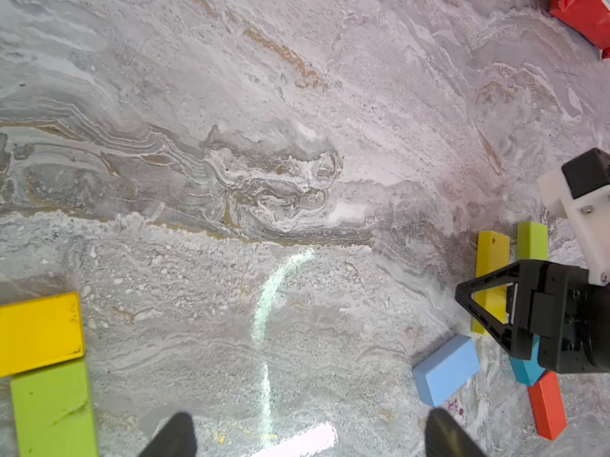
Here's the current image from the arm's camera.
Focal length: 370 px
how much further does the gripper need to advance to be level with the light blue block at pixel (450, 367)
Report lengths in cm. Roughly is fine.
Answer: 15 centimetres.
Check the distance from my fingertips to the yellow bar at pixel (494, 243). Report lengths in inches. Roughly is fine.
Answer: 12 inches.
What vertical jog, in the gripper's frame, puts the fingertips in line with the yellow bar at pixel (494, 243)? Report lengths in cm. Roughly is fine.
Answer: Down 8 centimetres.
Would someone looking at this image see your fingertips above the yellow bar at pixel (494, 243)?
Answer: No.
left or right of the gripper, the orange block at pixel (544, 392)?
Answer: Right.
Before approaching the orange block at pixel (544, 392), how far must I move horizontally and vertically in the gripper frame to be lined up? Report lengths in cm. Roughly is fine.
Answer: Right 23 centimetres and down 21 centimetres.
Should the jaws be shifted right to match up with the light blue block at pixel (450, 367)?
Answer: Yes.
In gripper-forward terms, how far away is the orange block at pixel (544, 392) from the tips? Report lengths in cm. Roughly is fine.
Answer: 19 centimetres.
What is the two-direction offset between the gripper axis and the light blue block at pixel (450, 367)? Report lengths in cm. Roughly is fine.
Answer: Right 12 centimetres and down 15 centimetres.
